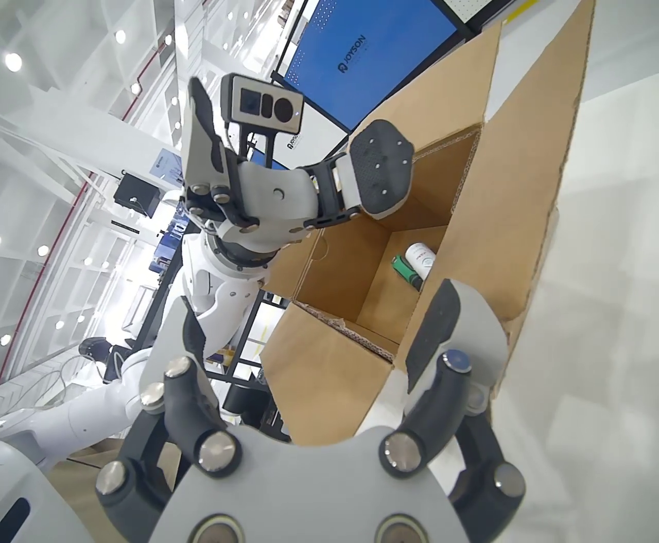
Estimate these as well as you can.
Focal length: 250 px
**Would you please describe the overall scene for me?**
The view looks past a grey gripper with dark joints toward an open cardboard box on a white surface, with a green item and a white item inside. Another gripper on a white robot arm reaches in beside the box. Behind them is a bright indoor space with ceiling lights and blue and white panels.

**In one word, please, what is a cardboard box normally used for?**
Storage

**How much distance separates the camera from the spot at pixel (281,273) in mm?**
approximately 486 millimeters

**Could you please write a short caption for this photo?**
A robot's grippers are positioned around an open cardboard box with a couple of small items inside.

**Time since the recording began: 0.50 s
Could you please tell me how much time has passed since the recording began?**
0.50 s

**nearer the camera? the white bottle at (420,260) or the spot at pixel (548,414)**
the spot at pixel (548,414)

